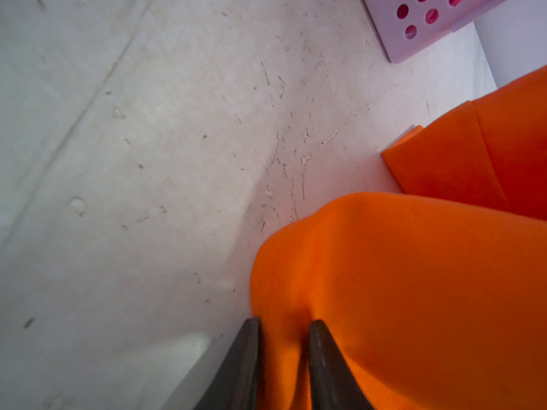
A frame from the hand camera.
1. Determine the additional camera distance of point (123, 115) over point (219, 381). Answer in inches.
0.9
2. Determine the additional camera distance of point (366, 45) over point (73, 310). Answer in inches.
3.9
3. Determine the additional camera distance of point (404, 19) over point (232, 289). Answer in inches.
2.6
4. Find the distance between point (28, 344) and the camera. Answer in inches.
2.7
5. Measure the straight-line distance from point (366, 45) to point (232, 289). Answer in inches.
7.5
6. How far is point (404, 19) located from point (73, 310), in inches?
9.7
